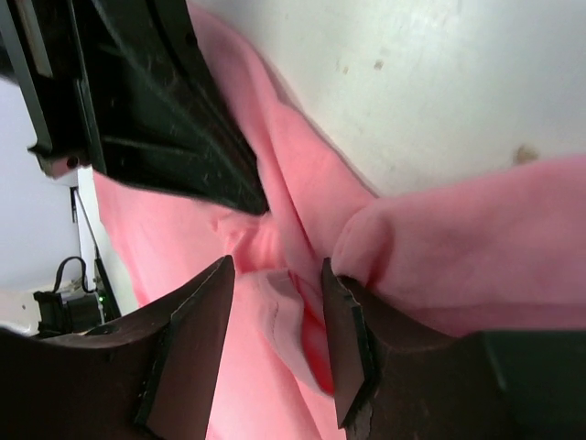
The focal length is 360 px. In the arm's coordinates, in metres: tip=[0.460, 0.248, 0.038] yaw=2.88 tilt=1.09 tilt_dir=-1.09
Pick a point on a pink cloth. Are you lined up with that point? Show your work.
Pink cloth: at (485, 252)
Going straight down, the gripper lands at: (295, 261)
Gap right in the picture: about 0.077 m
Gap up in the picture: about 0.019 m
Picture right, in the arm's axes = (cos(yaw), sin(yaw)) = (cos(2.88), sin(2.88)) = (-0.966, 0.259)
Picture up, in the arm's axes = (-sin(yaw), cos(yaw)) = (-0.259, -0.966)
Move = gap right * picture right + gap up * picture up = 0.077 * (-0.966, 0.259) + 0.019 * (-0.259, -0.966) = (-0.079, 0.002) m
Goal = tip + move = (0.460, 0.248) + (-0.079, 0.002) = (0.381, 0.250) m
Length of the move = sqrt((-0.079)^2 + 0.002^2) = 0.079 m
Lined up (within 0.02 m)? 0.079 >= 0.02, so no
